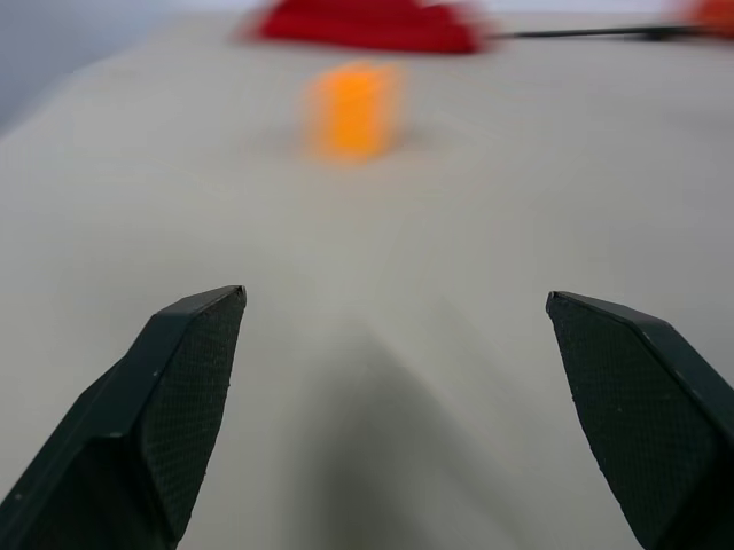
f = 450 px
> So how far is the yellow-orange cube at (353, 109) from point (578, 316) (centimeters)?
Roughly 18.0 centimeters in a straight line.
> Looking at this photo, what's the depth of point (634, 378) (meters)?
The depth is 0.072 meters.
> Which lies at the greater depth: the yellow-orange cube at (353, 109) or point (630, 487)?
The farther one is the yellow-orange cube at (353, 109).
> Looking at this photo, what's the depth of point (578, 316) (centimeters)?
Looks like 9.0 centimeters.
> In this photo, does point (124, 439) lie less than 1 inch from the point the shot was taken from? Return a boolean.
False
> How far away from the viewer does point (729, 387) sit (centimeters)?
Close to 6.3 centimeters.
